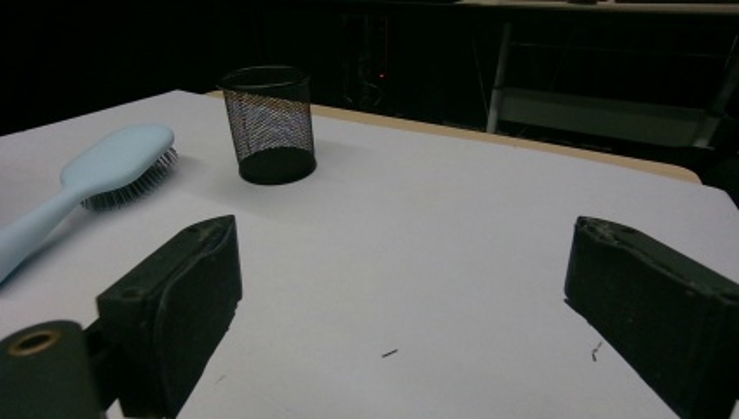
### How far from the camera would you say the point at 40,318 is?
0.237 m

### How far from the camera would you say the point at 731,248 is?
0.286 m

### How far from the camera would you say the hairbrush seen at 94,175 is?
0.328 m

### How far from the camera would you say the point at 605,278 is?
0.078 m

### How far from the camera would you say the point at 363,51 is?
1.849 m

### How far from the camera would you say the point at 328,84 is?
1.787 m

